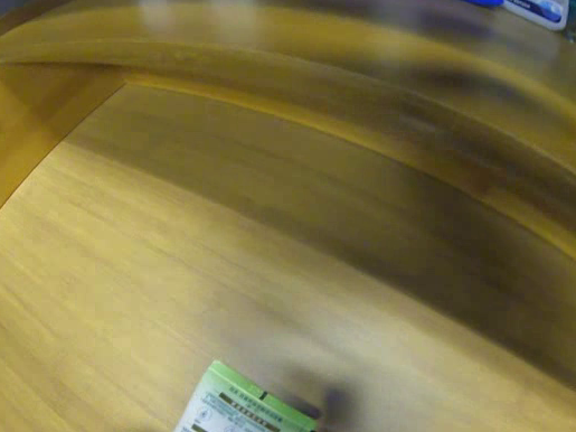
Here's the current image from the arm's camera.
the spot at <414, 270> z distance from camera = 7.3 inches
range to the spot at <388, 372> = 6.1 inches
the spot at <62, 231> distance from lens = 7.9 inches
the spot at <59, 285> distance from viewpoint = 7.1 inches
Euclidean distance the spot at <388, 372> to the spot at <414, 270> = 2.5 inches
